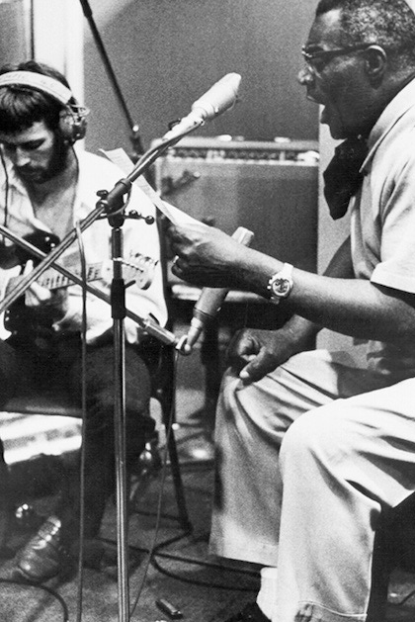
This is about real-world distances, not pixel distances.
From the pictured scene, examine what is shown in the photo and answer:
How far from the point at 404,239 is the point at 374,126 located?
15.4 inches

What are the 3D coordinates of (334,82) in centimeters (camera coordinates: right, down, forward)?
(28, -51, 308)

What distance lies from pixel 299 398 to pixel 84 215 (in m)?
1.09

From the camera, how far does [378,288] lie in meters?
2.87

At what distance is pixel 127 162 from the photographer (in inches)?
97.8

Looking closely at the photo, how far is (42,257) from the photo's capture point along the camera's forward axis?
2.64m

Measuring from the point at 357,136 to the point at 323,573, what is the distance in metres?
1.04

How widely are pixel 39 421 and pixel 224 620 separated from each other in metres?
1.71

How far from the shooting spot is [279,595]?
108 inches

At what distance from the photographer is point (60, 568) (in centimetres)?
390

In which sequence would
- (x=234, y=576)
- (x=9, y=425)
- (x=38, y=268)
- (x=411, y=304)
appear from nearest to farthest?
(x=38, y=268) → (x=411, y=304) → (x=234, y=576) → (x=9, y=425)

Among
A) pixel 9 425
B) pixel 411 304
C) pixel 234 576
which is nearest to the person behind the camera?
pixel 411 304

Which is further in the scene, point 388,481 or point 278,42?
point 278,42

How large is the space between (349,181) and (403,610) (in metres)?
1.18

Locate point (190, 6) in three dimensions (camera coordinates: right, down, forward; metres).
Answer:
(-0.07, -1.21, 5.52)

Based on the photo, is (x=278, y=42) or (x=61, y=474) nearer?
(x=61, y=474)

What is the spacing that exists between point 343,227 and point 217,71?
1151 millimetres

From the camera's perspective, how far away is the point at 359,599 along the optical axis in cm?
272

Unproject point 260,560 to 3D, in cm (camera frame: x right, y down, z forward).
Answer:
(12, 59, 318)

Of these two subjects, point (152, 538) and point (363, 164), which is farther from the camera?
point (152, 538)

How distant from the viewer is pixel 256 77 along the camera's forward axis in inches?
213

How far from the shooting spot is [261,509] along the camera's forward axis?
318 cm

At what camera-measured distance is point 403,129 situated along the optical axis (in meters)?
3.02
